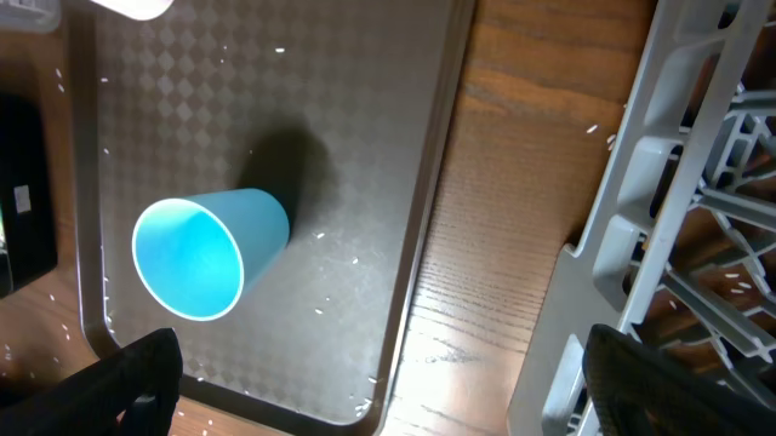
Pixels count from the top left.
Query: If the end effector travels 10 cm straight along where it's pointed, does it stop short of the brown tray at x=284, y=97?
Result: yes
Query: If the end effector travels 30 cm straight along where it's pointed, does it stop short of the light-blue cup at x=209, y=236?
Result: no
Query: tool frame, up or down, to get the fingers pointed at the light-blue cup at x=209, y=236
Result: To aim directly at the light-blue cup at x=209, y=236, the end effector must shift, in its own frame, down.
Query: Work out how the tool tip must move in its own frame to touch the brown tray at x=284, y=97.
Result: In the end effector's own frame, reaching the brown tray at x=284, y=97 takes a move of 2.9 in left, 1.2 in up and 8.8 in forward.
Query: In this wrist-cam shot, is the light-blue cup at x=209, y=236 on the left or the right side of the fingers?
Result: I'm going with left.
